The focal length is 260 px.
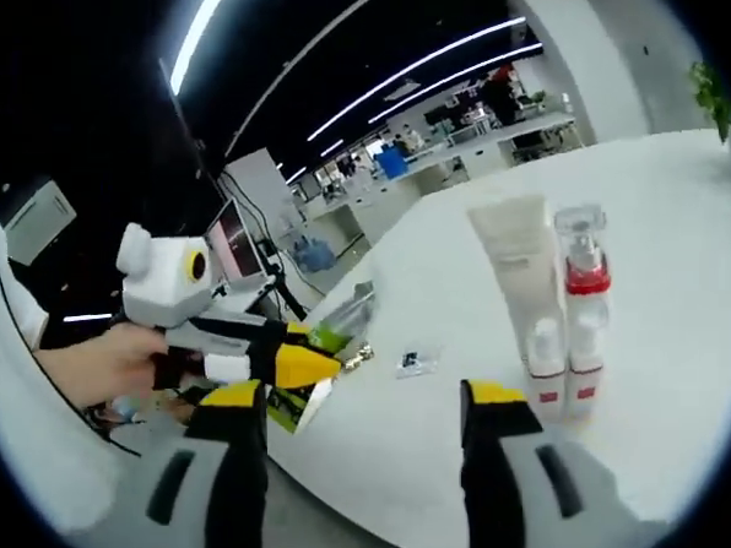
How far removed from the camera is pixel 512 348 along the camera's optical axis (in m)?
0.26

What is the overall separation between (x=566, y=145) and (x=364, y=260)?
3386 mm

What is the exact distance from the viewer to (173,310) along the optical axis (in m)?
0.14

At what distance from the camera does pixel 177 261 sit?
5.89 inches

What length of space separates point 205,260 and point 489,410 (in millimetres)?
221

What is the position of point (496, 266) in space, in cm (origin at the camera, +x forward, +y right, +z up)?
(17.7, 9.8, 0.5)

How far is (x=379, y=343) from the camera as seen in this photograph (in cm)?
41.9

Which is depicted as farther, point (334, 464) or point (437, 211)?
point (437, 211)

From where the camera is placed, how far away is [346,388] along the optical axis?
1.193ft

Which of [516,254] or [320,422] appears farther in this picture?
[320,422]

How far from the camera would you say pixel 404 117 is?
4.58 meters

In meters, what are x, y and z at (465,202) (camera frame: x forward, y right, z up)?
(0.812, 0.342, 0.242)

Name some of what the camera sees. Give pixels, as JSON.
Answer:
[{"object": "silver tube", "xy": [347, 310]}]

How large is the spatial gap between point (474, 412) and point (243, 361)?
141 millimetres

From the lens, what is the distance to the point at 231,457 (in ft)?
0.18

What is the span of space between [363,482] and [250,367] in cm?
18.3

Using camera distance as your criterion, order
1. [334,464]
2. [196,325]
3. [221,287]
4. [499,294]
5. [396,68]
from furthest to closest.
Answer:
[396,68], [221,287], [499,294], [334,464], [196,325]

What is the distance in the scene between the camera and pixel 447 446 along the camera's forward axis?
20.5 centimetres
